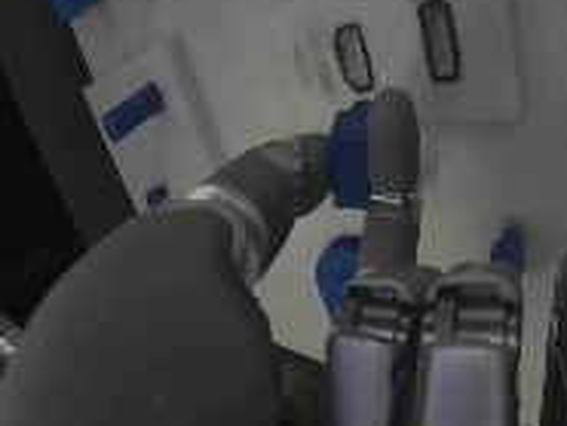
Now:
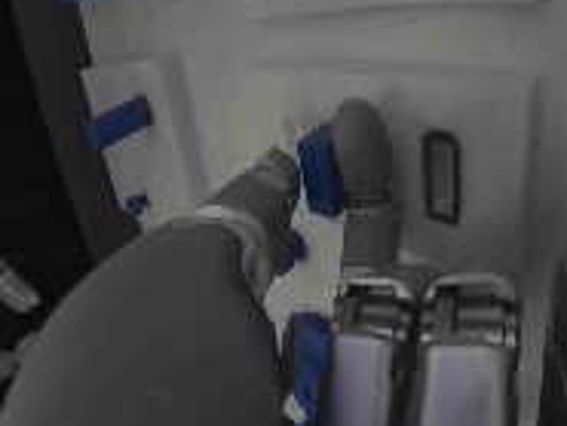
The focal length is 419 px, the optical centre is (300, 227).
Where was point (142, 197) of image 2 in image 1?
[160, 188]
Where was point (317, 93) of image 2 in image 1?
[319, 11]
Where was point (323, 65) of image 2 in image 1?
out of view
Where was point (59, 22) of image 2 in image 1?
[52, 58]
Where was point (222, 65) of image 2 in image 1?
[225, 26]
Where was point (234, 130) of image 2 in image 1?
[243, 84]
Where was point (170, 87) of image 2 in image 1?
[176, 65]
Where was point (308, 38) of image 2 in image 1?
out of view
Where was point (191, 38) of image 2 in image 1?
[192, 12]
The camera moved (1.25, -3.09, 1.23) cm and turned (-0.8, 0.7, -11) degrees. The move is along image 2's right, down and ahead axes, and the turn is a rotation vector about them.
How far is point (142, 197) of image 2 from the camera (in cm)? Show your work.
Same point in image 1: (160, 188)
Lens distortion: too large to triangulate
Depth ≈ 29.6 cm
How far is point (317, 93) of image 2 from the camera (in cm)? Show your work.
Same point in image 1: (319, 11)
Lens distortion: too large to triangulate
Depth ≈ 14.3 cm
